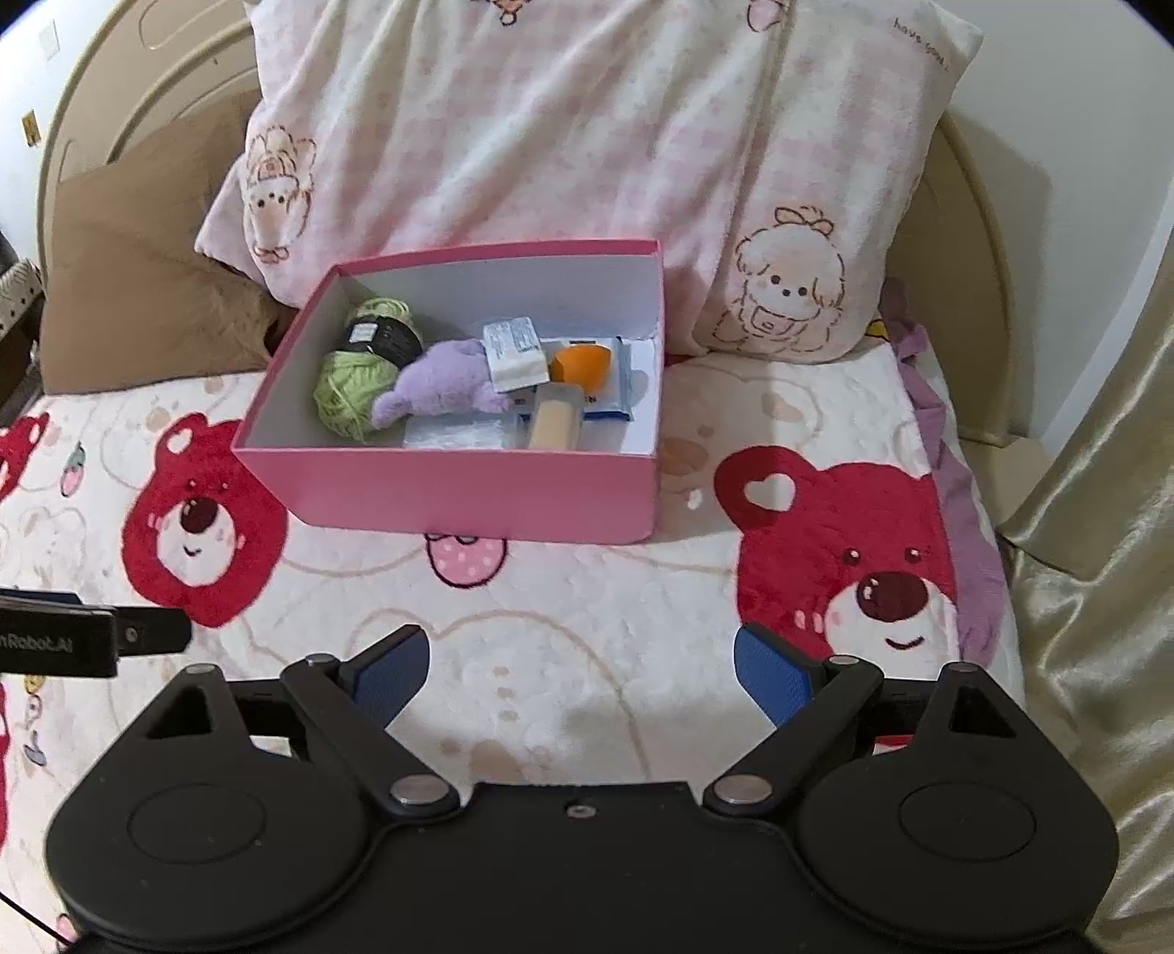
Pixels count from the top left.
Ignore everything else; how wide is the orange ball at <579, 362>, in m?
About 0.044 m
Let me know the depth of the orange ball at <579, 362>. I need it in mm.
About 390 mm
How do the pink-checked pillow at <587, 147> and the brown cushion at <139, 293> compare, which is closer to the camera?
The pink-checked pillow
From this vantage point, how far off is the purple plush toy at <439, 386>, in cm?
About 37.4 cm
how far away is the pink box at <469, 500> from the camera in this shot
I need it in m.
About 0.332 m
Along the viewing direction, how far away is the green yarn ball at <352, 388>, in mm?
About 383 mm
